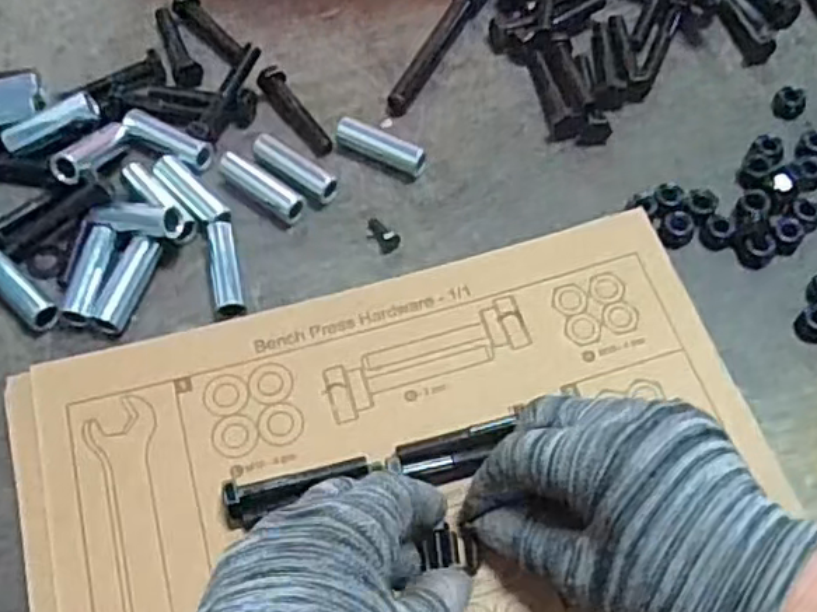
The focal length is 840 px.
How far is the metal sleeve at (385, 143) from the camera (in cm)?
45.0
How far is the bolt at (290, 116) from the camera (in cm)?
46.1
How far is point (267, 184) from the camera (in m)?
0.43
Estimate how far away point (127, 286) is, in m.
0.40
